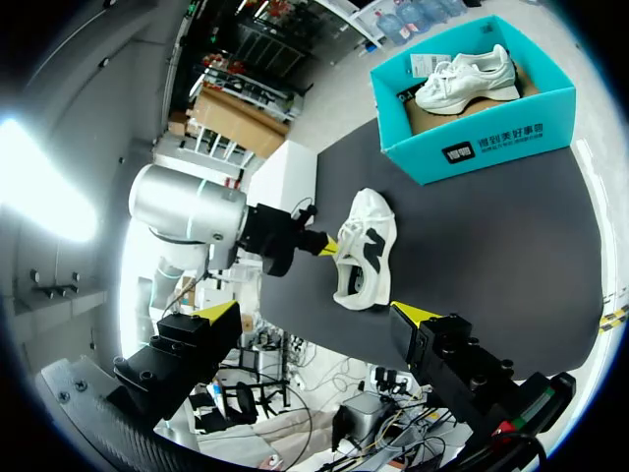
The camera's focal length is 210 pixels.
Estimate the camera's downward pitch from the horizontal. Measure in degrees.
35°.
